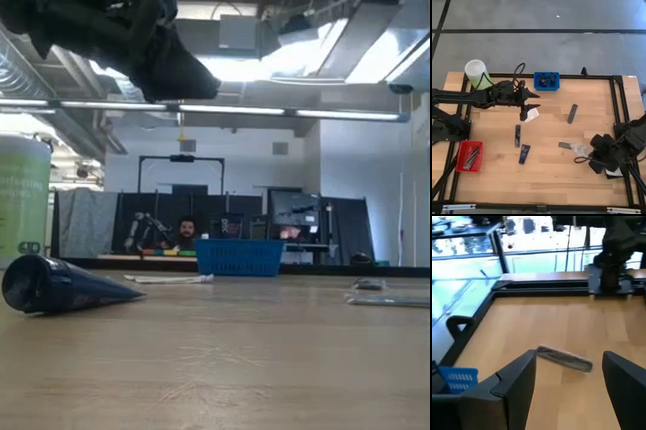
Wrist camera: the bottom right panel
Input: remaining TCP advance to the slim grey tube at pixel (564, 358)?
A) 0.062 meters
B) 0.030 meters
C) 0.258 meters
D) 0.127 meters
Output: C)
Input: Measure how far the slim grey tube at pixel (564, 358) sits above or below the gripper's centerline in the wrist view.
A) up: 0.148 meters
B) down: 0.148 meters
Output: B)
